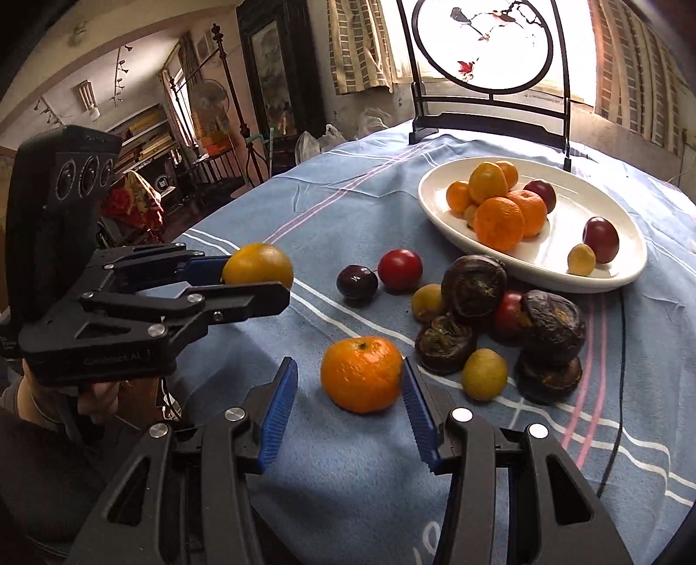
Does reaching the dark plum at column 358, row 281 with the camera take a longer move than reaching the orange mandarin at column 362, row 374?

yes

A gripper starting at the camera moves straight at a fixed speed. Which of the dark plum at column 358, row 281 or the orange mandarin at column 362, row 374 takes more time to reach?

the dark plum

